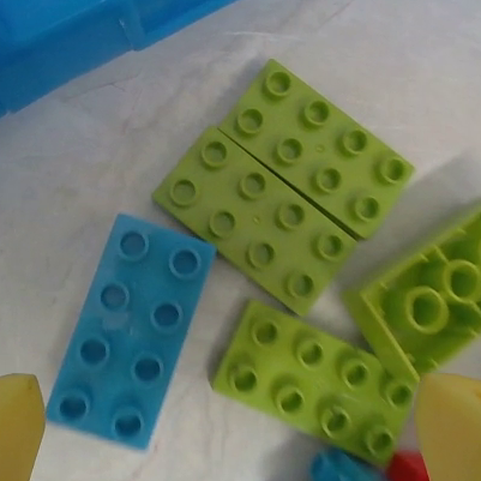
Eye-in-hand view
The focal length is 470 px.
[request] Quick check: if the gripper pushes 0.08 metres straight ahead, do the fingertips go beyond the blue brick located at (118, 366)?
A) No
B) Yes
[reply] B)
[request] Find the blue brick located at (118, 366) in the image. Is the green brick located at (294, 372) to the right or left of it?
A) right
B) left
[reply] A)
